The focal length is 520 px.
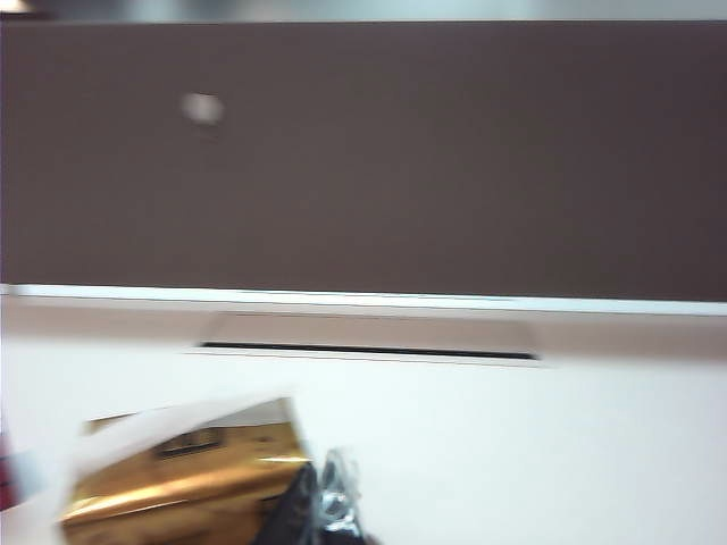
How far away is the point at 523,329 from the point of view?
0.623 meters

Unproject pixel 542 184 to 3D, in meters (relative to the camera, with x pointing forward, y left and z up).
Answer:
(0.611, -0.203, 0.102)

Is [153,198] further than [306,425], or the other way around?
[153,198]

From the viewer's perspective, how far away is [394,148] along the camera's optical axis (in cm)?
60.8

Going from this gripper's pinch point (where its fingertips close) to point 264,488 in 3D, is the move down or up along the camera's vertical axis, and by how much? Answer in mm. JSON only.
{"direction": "down", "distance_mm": 86}

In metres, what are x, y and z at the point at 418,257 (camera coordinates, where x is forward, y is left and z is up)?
(0.653, -0.062, 0.017)

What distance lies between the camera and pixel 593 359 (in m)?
0.551

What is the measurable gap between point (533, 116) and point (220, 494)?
49.9cm

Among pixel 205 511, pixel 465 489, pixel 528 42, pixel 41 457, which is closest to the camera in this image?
pixel 205 511

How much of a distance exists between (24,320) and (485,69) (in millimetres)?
632

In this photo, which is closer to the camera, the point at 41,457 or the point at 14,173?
the point at 41,457

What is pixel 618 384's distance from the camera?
1.655ft

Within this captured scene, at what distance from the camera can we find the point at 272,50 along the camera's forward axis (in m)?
0.581

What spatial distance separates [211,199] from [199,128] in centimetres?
8.5

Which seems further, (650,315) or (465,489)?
(650,315)

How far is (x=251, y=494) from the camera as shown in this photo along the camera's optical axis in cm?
29.2

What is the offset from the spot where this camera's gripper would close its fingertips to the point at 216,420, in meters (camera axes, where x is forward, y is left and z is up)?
(0.221, 0.085, -0.055)

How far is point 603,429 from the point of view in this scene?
434 mm

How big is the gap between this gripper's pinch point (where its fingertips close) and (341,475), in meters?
0.309

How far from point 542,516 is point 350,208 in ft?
1.324

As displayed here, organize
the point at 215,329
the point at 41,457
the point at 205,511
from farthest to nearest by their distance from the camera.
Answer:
the point at 215,329 > the point at 41,457 > the point at 205,511

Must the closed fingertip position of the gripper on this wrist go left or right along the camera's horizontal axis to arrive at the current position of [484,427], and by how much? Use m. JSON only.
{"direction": "right", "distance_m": 0.106}

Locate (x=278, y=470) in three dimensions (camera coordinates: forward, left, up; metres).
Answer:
(0.298, 0.052, -0.115)

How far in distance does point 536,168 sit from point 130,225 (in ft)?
1.674

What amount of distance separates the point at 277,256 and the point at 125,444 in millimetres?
390

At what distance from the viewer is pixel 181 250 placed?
674 mm

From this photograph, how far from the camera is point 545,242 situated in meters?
0.635
